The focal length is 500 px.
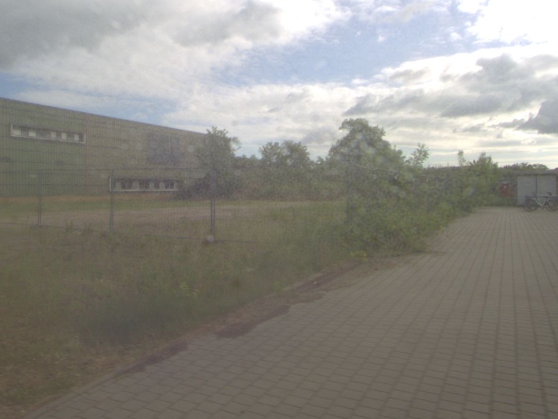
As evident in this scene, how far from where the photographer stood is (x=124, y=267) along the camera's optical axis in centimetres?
868

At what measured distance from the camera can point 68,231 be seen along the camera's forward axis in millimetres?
14914

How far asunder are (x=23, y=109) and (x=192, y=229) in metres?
41.3

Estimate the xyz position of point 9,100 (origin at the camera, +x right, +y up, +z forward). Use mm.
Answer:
(-27644, 10748, 47907)

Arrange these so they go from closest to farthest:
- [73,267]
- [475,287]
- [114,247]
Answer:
[475,287], [73,267], [114,247]

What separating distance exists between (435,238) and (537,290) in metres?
7.66

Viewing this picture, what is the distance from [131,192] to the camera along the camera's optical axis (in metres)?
60.5

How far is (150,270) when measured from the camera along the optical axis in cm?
786

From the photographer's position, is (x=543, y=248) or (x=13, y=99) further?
(x=13, y=99)

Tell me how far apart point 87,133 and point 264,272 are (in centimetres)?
5603

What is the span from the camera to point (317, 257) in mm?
9387

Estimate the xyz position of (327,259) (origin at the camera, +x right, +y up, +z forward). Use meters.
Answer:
(0.84, -0.87, 9.54)

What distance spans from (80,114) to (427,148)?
5144 cm

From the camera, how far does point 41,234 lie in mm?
13934

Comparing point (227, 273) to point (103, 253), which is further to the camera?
point (103, 253)

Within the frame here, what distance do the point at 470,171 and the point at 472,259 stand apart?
23396 millimetres

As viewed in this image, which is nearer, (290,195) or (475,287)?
(475,287)

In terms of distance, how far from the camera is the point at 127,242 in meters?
12.0

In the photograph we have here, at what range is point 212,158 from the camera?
5547cm

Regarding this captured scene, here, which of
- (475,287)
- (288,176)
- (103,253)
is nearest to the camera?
(475,287)

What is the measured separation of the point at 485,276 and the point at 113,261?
21.9ft

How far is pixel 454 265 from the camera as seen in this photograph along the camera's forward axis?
1017 cm

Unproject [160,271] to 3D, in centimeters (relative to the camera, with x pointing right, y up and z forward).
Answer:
(-193, -97, 809)
